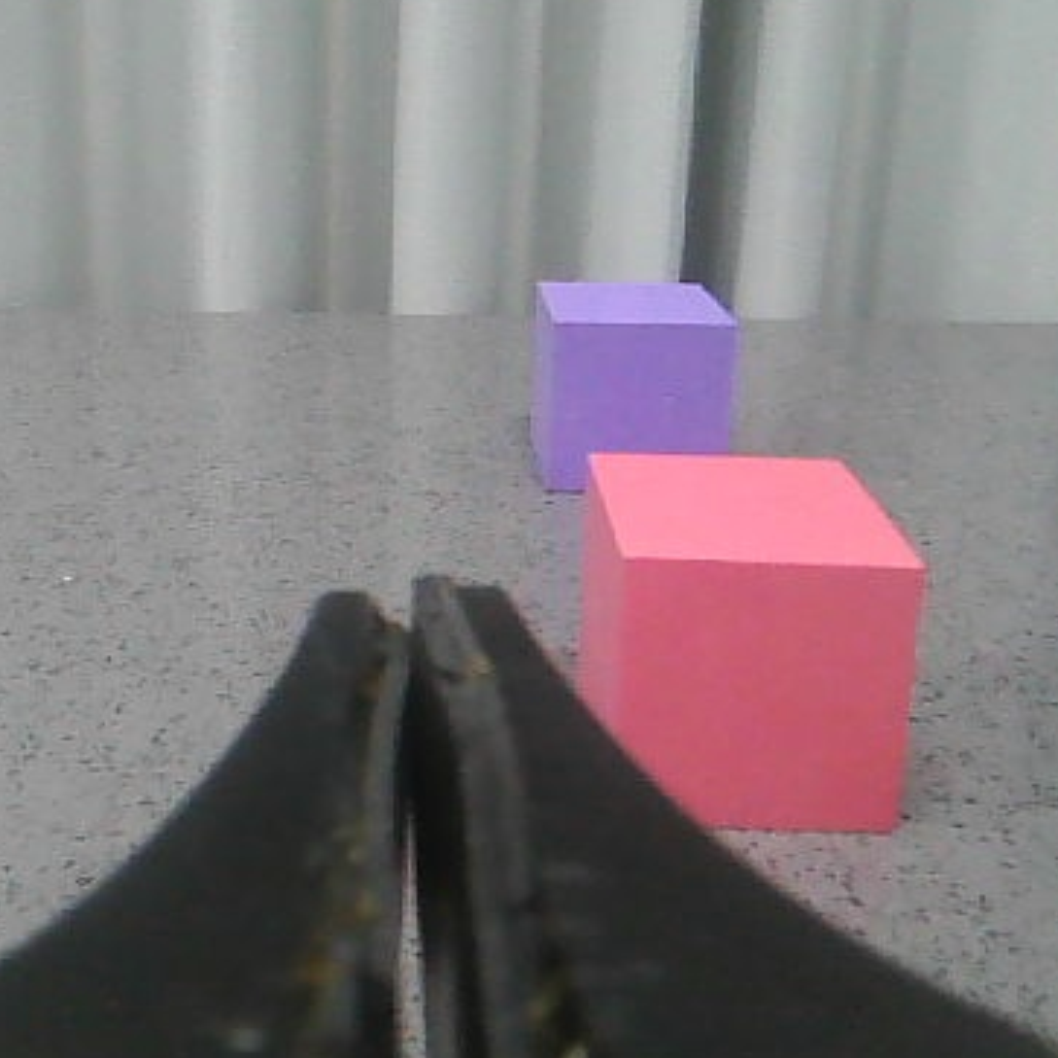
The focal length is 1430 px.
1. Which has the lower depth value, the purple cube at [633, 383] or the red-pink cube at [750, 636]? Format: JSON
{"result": "red-pink cube"}
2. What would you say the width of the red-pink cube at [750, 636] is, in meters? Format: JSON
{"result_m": 0.071}
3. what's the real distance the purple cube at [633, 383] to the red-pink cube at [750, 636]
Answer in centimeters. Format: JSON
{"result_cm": 19.2}
